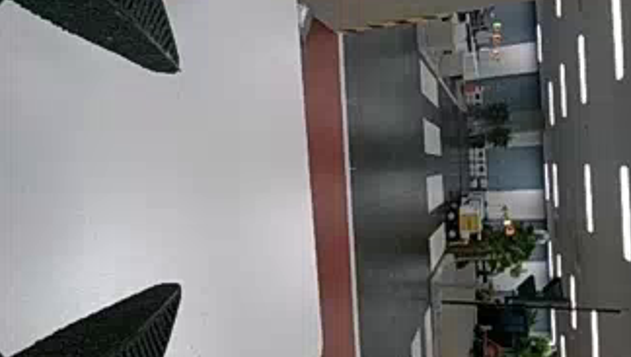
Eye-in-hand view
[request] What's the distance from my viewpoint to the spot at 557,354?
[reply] It's about 9.471 metres away.
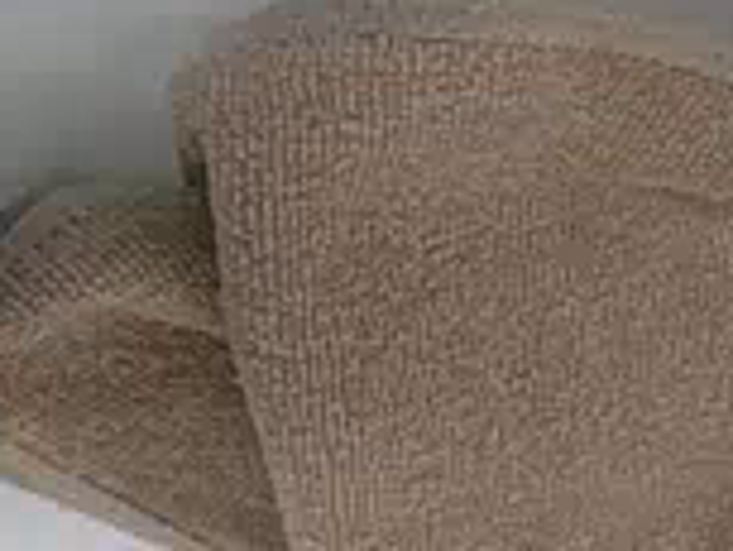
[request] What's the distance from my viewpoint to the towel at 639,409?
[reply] It's about 0.233 metres away.
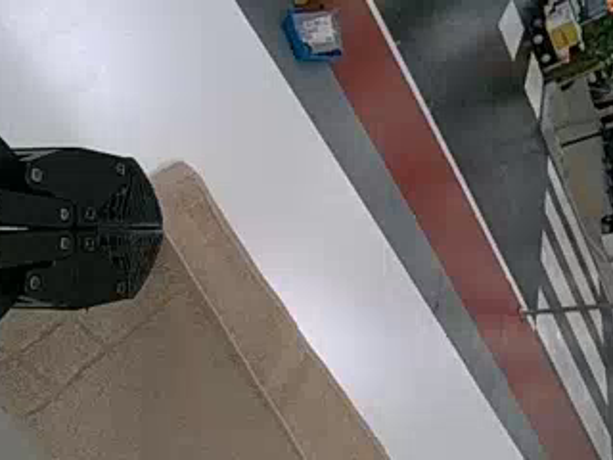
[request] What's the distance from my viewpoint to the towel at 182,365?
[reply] It's about 0.306 metres away.
